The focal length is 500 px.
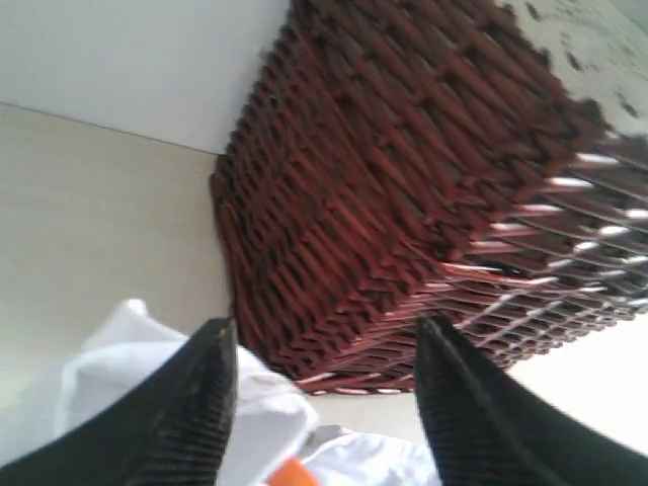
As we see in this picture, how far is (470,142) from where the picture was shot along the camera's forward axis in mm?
206

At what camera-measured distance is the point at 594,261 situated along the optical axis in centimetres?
25.4

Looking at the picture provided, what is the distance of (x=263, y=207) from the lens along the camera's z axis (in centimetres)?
37.3

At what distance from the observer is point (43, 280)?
0.347 meters

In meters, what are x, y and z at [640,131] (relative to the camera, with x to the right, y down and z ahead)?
(0.109, -0.031, 0.173)

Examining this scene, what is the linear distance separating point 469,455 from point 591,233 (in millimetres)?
174

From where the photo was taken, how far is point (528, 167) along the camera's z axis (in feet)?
0.623

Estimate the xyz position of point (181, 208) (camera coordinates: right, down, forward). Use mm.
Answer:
(-126, -11, 446)

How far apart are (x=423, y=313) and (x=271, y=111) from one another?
190 millimetres

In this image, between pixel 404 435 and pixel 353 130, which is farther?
pixel 404 435

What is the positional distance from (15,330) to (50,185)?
12.4 centimetres

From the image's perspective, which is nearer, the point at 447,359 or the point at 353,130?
the point at 447,359

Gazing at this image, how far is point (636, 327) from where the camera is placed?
2.411 feet

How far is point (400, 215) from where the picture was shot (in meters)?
0.242

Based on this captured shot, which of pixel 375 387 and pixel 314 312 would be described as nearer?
pixel 314 312

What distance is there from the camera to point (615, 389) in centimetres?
61.6

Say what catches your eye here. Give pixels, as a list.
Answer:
- T-shirt [111,354]
- label [295,472]

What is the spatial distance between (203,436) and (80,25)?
0.372 meters
